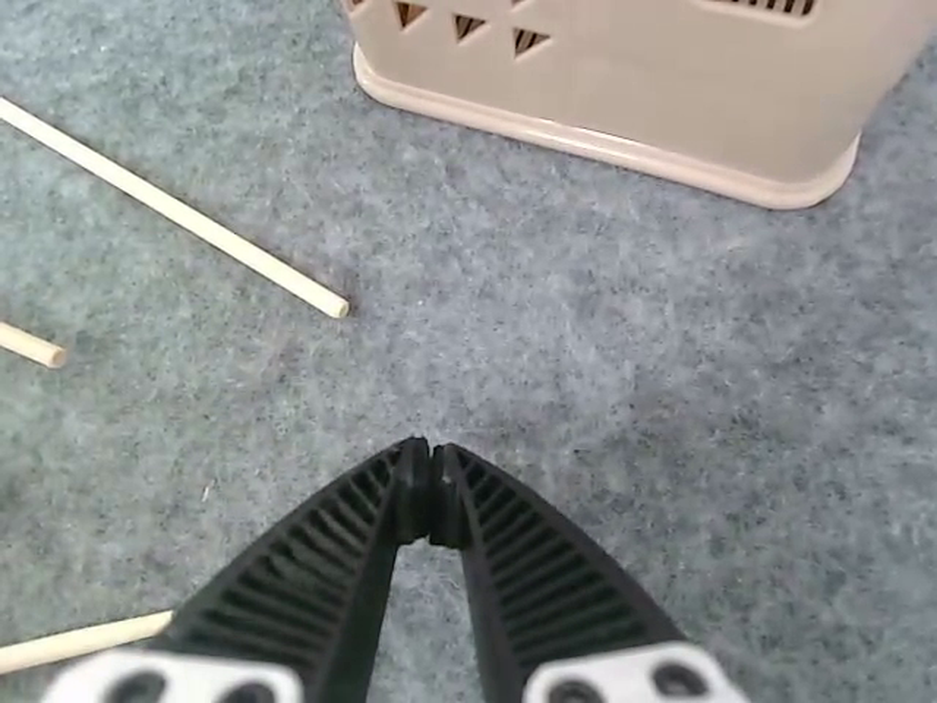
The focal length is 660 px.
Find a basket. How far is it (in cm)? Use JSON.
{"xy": [617, 90], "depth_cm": 16.2}
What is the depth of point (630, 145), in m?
0.179
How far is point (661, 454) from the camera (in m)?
0.157
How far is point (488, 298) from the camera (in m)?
0.175
